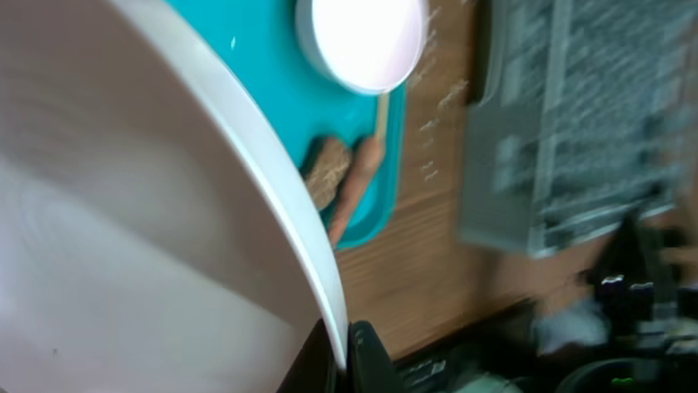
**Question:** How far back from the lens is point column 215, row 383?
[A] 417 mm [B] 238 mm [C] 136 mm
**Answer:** C

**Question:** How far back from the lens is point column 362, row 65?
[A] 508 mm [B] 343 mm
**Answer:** B

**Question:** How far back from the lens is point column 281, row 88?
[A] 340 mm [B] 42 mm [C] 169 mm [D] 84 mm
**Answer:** A

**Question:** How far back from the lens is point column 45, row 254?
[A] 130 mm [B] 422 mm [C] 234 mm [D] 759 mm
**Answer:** A

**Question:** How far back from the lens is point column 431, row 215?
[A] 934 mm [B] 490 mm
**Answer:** B

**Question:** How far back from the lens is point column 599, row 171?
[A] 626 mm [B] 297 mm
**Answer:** A

